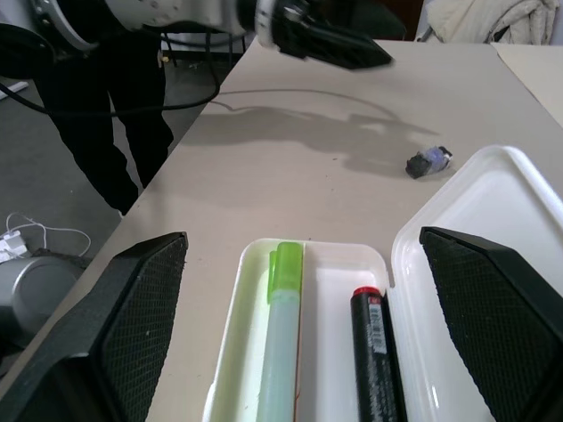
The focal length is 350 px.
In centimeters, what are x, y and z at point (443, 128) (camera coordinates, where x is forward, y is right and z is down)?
(39.2, 18.1, -9.2)

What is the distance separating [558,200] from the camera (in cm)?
13.3

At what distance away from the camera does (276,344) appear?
0.185 metres

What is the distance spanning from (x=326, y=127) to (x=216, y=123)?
121 mm

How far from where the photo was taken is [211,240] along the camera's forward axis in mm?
266

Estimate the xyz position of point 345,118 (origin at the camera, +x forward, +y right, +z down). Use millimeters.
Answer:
(403, 73, -105)

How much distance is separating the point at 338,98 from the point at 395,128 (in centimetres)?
8.9

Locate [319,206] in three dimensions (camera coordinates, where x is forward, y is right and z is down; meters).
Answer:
(0.296, 0.032, -0.004)

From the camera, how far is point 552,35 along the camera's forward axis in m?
0.898

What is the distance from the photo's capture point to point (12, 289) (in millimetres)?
304

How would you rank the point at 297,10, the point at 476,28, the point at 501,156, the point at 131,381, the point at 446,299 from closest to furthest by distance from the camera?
1. the point at 131,381
2. the point at 446,299
3. the point at 501,156
4. the point at 297,10
5. the point at 476,28

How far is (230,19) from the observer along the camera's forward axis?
10.96 inches

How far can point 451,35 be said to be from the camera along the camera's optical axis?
0.904m

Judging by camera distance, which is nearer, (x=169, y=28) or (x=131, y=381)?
(x=131, y=381)

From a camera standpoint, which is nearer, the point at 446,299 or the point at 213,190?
the point at 446,299

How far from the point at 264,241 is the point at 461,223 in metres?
0.123

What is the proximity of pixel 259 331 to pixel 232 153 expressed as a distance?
0.192 meters

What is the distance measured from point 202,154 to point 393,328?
9.38 inches

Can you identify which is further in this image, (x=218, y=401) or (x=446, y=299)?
(x=218, y=401)

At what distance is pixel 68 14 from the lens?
10.57 inches

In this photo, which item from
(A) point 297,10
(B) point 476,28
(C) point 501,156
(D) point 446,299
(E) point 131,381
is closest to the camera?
(E) point 131,381

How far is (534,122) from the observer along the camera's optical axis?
407 mm

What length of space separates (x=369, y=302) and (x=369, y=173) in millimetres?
158
